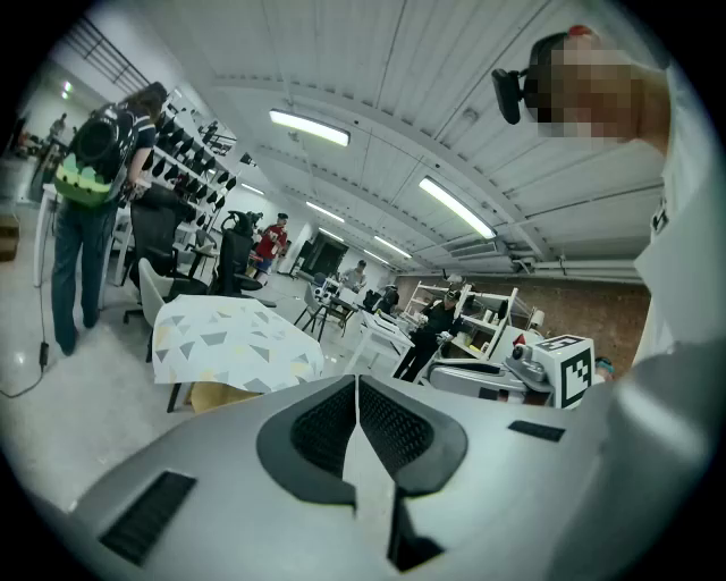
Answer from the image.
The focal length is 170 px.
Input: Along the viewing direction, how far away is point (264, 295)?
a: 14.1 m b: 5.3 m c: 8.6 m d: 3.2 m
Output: d: 3.2 m
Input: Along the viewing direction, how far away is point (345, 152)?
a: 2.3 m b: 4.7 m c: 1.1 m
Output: a: 2.3 m
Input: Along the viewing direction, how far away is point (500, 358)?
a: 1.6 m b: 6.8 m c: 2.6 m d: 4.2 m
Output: a: 1.6 m
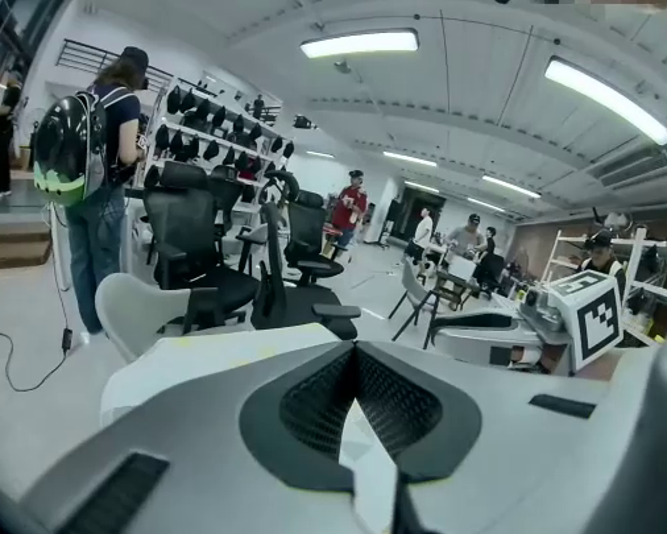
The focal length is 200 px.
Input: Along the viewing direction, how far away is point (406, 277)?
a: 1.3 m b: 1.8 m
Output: b: 1.8 m
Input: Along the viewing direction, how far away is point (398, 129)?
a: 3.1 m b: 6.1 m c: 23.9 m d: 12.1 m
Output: a: 3.1 m
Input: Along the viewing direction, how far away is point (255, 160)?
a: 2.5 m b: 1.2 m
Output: a: 2.5 m
